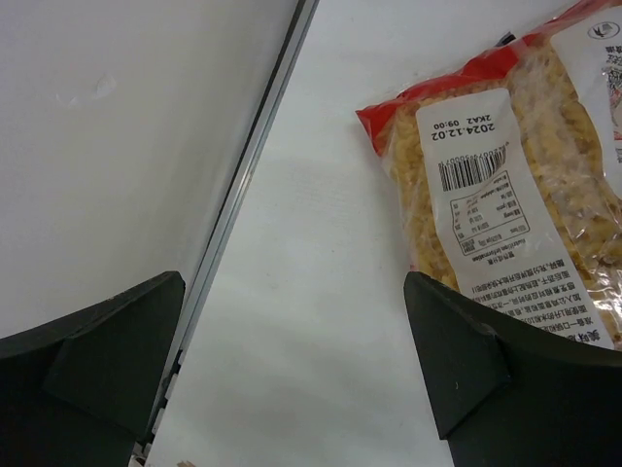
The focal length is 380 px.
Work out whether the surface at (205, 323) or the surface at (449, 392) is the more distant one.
The surface at (205, 323) lies farther out.
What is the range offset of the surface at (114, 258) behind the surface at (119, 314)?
The surface at (114, 258) is farther by 185 millimetres.
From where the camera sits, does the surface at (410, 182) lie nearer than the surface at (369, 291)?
Yes.
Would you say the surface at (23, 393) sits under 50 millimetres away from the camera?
No.
